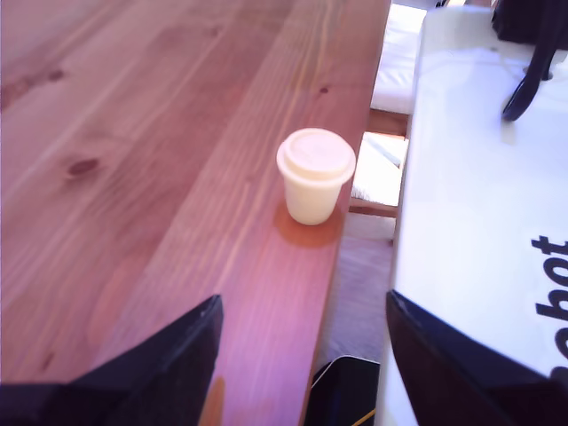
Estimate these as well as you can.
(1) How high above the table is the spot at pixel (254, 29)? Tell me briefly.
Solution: The spot at pixel (254, 29) is 0.000 m above the table.
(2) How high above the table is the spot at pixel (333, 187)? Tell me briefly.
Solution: Relative to the table, the height of the spot at pixel (333, 187) is 0.034 m.
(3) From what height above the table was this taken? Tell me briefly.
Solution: The camera is 0.165 m above the table.
